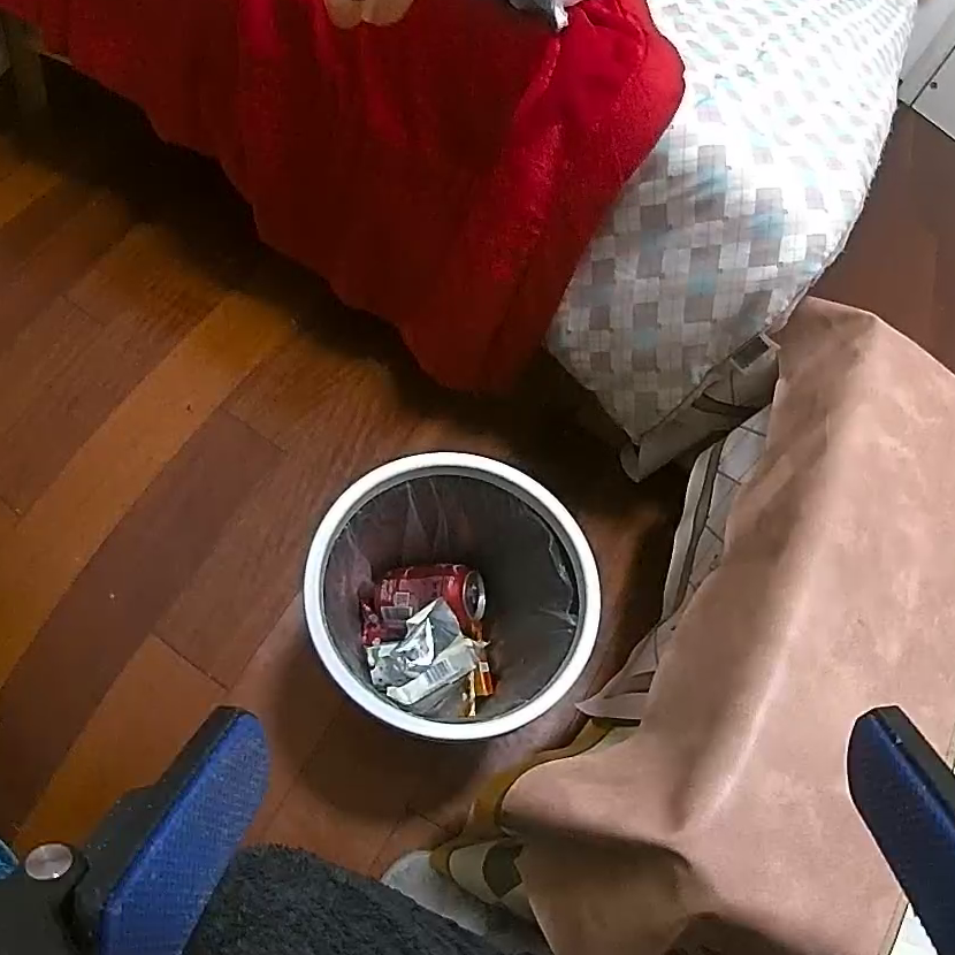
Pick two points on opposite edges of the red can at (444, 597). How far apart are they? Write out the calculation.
Actual size ≈ 11.9 cm
Edge pixels: (377, 588), (485, 603)
Size in pixels = √((485 − 377)² + (603 − 588)²) = 109 px
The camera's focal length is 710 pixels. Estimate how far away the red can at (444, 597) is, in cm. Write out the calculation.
Depth = focal length × actual size ÷ size in pixels = 710 × 11.9 ÷ 109 = 77.5 cm
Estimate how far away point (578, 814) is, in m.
0.430
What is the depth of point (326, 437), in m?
0.897
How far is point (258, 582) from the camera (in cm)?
79.2
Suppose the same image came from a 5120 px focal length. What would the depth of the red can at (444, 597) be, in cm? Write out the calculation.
Depth = focal length × actual size ÷ size in pixels = 5120 × 11.9 ÷ 109 = 559.0 cm
